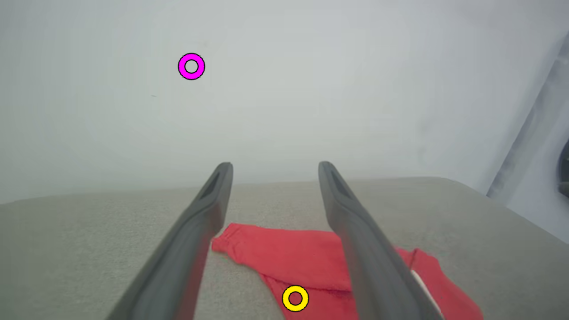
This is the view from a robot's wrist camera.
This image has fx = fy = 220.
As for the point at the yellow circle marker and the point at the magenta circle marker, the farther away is the point at the magenta circle marker.
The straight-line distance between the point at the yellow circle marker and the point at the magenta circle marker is 500mm.
